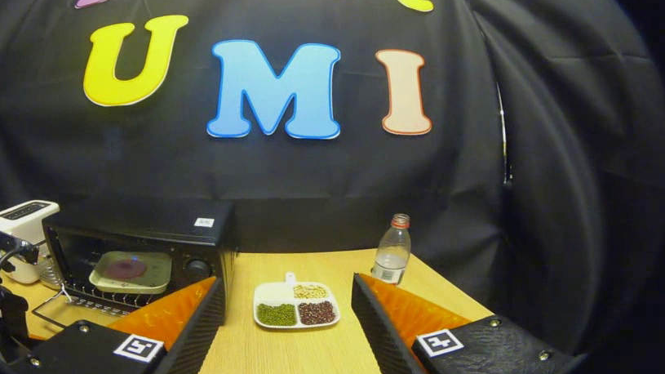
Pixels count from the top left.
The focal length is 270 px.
depth to point [363, 19] (mm): 612
less depth (point [335, 326] vs point [393, 331]): point [393, 331]
real distance point [251, 323] to point [393, 331] (mm): 396
range point [363, 19] to point [335, 326] (mm): 853
sensor-to-point [219, 233] distance (mm): 364
point [80, 178] depth estimate (mm): 464
